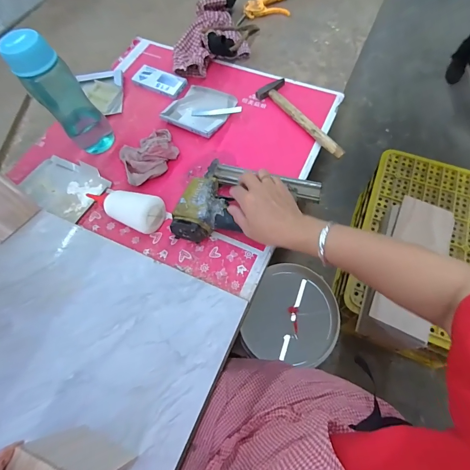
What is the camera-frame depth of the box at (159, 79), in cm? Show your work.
Opposite edges: (135, 73), (183, 89)
Real size parallel to the image plane ≈ 11.9 cm
Size in pixels = √((183 − 135)² + (89 − 73)²) = 51 px
Focal length ≈ 310 px
Depth = focal length × real size ÷ size in pixels = 310 × 11.9 ÷ 51 = 72.3 cm
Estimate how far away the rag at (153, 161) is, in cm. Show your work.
Opposite edges: (126, 172), (178, 148)
Real size parallel to the image plane ≈ 11.5 cm
Size in pixels = √((178 − 126)² + (172 − 148)²) = 57 px
Depth = focal length × real size ÷ size in pixels = 310 × 11.5 ÷ 57 = 62.5 cm
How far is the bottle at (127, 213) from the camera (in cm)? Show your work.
Opposite edges: (87, 196), (165, 208)
Real size parallel to the image plane ≈ 14.2 cm
Size in pixels = √((165 − 87)² + (208 − 196)²) = 79 px
Depth = focal length × real size ÷ size in pixels = 310 × 14.2 ÷ 79 = 55.7 cm
